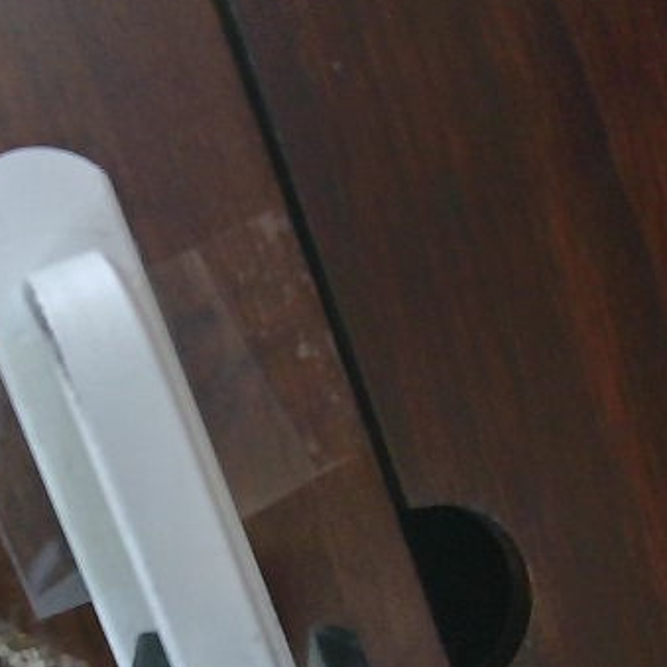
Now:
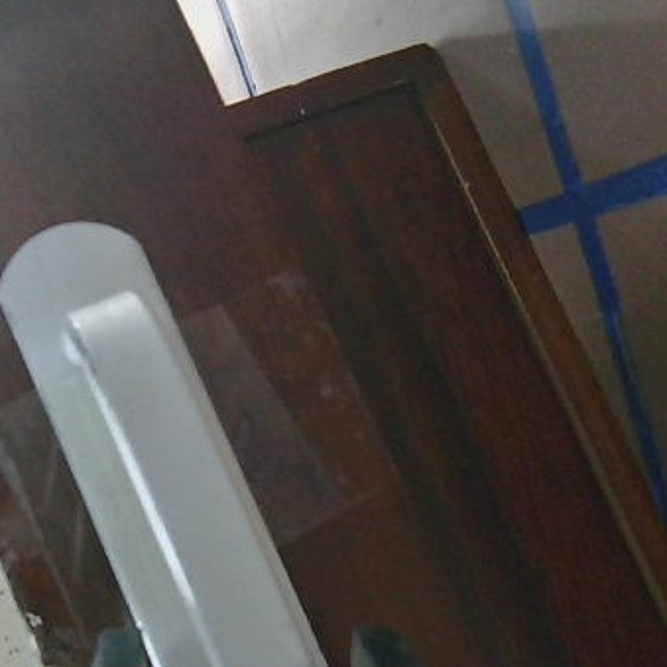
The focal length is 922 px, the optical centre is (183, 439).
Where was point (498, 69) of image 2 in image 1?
out of view
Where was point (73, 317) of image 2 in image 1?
moved
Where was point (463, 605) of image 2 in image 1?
[623, 590]
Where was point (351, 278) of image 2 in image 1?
[493, 25]
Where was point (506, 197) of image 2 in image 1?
out of view
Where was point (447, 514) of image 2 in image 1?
[614, 446]
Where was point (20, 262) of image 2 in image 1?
moved
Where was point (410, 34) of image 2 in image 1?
out of view
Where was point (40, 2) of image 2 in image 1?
out of view
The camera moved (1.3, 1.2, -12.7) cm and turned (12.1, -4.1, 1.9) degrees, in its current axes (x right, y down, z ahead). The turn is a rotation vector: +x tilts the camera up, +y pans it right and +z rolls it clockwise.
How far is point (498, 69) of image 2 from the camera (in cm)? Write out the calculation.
In image 1: out of view, so can't triangulate
Depth ≈ 29.8 cm
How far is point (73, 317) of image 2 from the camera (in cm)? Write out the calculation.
In image 1: it moved, so can't triangulate
Depth ≈ 14.8 cm
